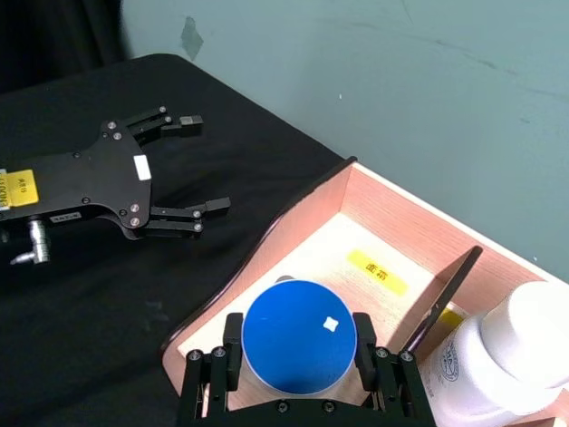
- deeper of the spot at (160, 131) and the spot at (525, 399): The spot at (160, 131).
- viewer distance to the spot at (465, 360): 16cm.
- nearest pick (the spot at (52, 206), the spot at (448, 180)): The spot at (52, 206).
